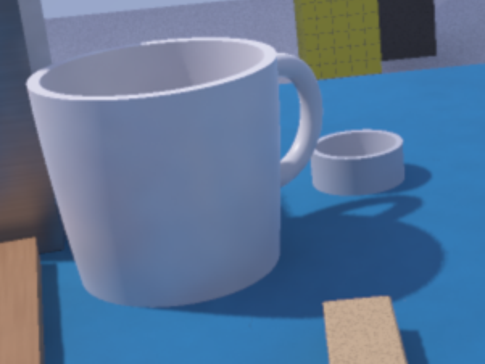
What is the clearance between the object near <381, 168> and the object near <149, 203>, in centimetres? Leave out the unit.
1.5
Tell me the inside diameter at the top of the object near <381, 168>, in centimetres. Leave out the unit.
3.9
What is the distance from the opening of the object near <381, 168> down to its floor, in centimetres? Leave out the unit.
1.3
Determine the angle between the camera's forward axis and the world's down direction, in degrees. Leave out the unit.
71
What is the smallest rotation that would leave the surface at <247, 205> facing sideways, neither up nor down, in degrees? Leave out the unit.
6
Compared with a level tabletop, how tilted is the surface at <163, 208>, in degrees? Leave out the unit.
85
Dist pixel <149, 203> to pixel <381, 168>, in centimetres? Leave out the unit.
14.4
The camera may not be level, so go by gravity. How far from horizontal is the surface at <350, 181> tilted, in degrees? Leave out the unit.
90
